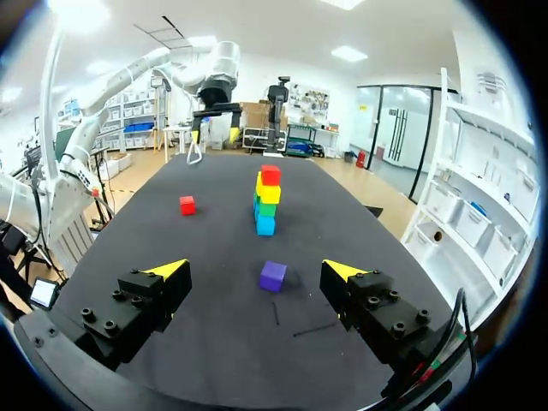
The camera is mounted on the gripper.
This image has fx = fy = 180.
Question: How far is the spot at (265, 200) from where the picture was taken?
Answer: 32.5 cm

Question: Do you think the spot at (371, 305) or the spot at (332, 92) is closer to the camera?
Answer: The spot at (371, 305)

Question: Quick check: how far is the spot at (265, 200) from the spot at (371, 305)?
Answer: 27.5 cm

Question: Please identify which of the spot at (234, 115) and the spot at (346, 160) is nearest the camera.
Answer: The spot at (234, 115)

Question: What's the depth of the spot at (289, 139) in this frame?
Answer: 429.8 cm

